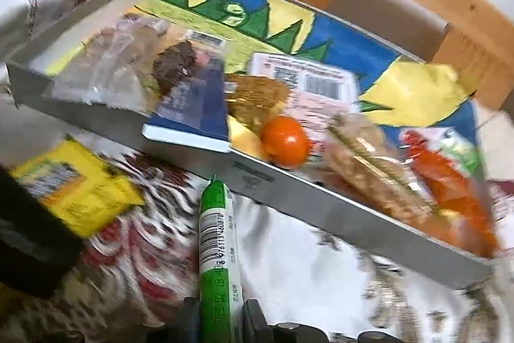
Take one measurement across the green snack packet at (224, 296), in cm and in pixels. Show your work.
Actual span ≈ 1.6 cm
Edge pixels: (200, 298), (242, 296)
Span in the image = √((242 − 200)² + (298 − 296)²) = 42 px
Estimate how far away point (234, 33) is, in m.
0.359
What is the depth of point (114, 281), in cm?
17.5
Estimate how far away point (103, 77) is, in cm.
21.5
